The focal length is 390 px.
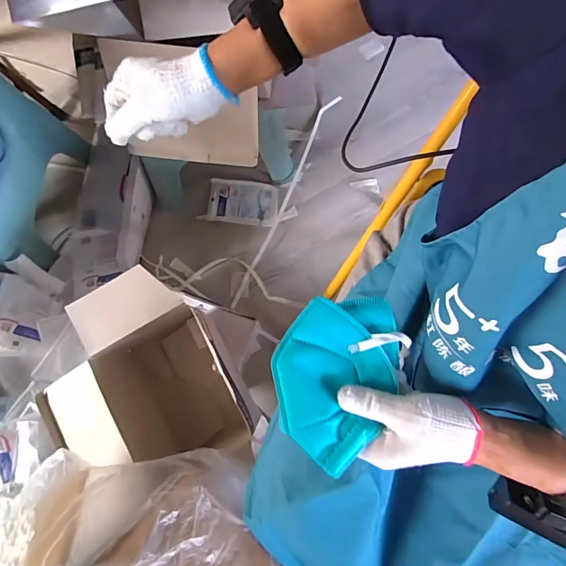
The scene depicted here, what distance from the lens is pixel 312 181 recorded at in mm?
1114

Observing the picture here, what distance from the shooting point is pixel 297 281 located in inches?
41.32

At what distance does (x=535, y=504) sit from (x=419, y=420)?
137mm

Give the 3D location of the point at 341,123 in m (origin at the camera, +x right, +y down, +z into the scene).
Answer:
(0.172, -0.472, 1.141)

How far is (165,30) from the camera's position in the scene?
0.661 metres

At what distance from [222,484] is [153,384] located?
1.047 ft

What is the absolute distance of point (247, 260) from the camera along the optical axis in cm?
108.1

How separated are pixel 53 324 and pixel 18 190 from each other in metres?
0.296

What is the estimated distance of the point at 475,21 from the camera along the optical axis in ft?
0.772

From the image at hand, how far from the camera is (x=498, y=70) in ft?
0.775

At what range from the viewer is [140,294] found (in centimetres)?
67.2

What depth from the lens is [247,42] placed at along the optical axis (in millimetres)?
371

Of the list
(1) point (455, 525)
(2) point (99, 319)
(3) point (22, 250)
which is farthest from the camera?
(3) point (22, 250)

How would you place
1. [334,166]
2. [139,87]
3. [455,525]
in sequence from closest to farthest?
[139,87] → [455,525] → [334,166]

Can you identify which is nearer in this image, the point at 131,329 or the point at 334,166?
the point at 131,329

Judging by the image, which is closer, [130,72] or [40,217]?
[130,72]

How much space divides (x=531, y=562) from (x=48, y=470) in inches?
25.04

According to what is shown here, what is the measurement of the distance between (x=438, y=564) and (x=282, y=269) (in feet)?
2.398

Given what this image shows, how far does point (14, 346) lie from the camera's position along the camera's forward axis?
0.808 m

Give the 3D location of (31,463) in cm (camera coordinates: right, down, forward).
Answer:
(-51.7, 37.2, 79.2)

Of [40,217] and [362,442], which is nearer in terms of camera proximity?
[362,442]

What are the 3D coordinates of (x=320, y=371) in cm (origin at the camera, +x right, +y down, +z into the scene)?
(3.2, 7.6, 33.1)

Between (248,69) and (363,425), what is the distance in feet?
1.165
